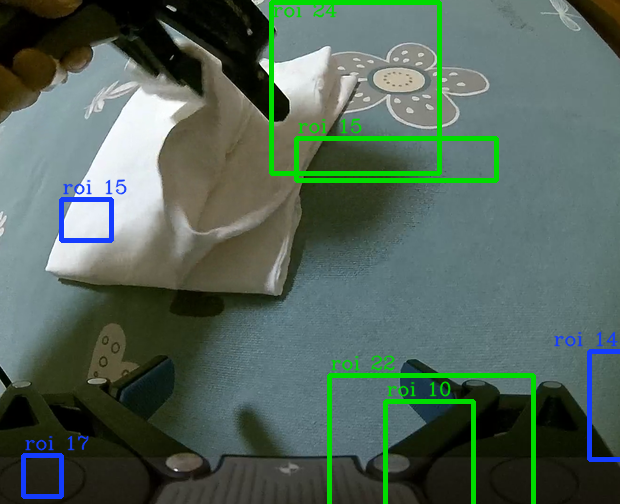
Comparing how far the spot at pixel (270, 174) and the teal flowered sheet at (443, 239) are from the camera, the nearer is the teal flowered sheet at (443, 239).
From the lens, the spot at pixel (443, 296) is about 19.1 centimetres away.
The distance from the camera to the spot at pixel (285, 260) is 21.7 centimetres.
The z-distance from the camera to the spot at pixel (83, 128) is 41.6 centimetres.
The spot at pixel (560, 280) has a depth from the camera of 17.8 centimetres.
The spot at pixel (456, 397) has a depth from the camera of 9.4 centimetres.
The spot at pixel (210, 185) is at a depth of 24.5 centimetres.
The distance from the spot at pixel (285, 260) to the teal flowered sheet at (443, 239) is 10.0 centimetres.
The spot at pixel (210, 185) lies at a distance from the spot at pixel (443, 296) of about 17.4 centimetres.
